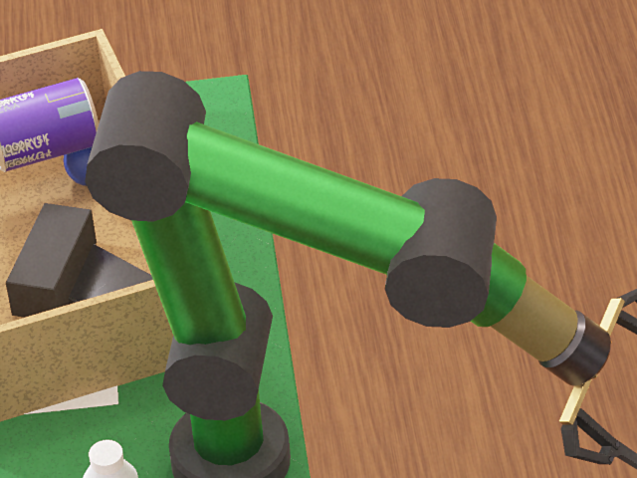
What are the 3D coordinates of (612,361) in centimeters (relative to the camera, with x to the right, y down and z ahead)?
(44.2, 18.5, 362.4)

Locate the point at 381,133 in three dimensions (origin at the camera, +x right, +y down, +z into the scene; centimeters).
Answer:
(10.5, -17.5, 402.1)

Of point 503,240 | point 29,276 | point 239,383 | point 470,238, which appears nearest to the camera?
point 470,238

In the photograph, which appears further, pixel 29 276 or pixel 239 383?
pixel 29 276

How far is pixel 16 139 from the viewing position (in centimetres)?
250.3

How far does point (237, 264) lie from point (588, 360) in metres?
0.520

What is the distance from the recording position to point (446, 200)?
6.734 feet

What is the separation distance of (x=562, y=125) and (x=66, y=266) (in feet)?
5.598

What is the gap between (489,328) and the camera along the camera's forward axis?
3.687 m

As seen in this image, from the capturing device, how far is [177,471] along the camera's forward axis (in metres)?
2.281

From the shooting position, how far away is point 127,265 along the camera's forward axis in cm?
250.7

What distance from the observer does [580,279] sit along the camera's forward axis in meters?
3.753

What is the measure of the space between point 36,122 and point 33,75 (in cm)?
12.2

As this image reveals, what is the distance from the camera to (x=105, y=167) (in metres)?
2.003

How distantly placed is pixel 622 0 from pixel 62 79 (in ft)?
5.981

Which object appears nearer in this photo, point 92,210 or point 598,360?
point 598,360

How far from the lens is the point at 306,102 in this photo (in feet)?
13.416

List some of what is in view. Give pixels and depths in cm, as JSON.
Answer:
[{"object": "block", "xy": [51, 260], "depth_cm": 245.8}]
